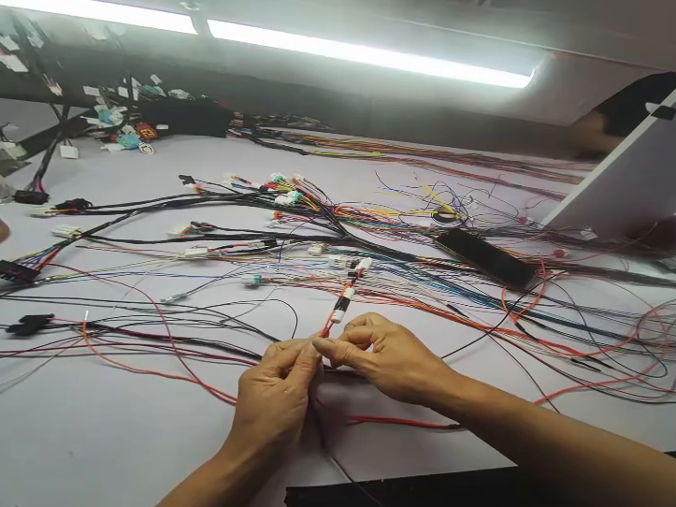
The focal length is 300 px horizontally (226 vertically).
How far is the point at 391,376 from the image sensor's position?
223 mm

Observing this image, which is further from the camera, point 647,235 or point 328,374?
point 647,235

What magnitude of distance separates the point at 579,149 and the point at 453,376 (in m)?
1.404

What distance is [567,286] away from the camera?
431 mm

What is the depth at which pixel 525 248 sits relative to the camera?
493 millimetres

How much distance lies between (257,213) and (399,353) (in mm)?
381

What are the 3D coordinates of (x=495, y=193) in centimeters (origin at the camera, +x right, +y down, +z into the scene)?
(36.9, -18.6, 64.6)

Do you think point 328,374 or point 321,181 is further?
point 321,181

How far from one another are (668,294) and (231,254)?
0.722m

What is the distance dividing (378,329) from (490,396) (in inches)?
4.20

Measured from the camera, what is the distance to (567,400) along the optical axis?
0.298m

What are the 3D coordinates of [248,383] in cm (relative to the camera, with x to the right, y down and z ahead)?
(-7.1, 14.2, 25.6)

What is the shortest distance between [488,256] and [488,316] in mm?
265

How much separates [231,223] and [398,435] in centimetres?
42.6

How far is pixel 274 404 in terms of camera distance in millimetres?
230

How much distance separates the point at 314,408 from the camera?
291 mm

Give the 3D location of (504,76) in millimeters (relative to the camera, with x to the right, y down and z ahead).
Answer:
(150, -211, 247)

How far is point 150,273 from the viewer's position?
0.414m

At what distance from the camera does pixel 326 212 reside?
51.1 cm

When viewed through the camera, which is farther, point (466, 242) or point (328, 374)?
point (466, 242)

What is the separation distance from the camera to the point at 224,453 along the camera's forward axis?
0.224 metres
